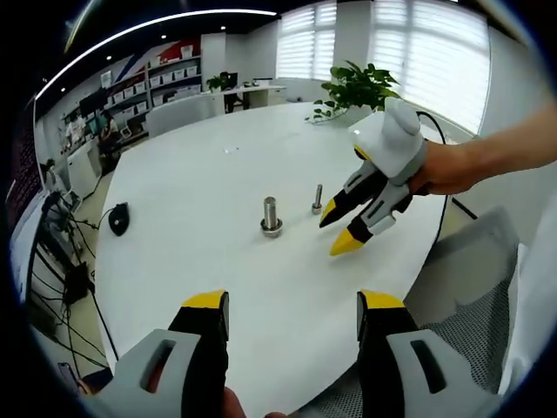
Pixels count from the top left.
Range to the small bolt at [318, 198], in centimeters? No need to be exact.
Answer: The depth is 33 centimeters.
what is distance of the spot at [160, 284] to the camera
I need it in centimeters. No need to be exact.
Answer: Its depth is about 22 centimeters.
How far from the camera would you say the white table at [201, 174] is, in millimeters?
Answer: Around 452 millimeters.
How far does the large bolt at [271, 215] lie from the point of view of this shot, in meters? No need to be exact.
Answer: It's about 0.28 meters away.
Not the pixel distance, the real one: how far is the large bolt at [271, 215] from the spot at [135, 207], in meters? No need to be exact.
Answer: Best guess: 0.37 meters.
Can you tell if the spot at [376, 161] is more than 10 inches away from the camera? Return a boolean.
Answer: False
